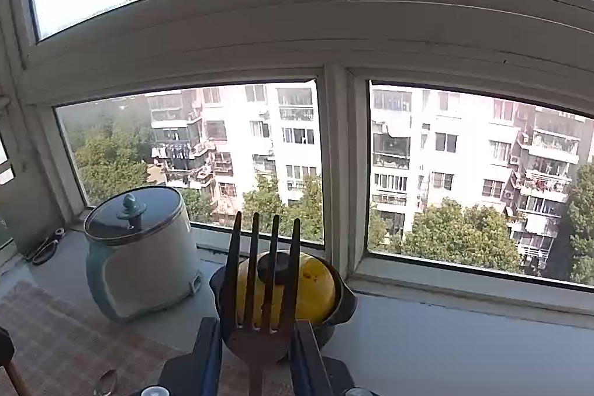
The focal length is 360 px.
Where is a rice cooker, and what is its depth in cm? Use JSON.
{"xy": [141, 266], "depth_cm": 50.8}
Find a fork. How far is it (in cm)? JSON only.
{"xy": [262, 348], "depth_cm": 12.1}
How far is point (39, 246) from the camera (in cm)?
78.2
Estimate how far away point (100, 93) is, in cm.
59.6
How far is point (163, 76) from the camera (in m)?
0.50
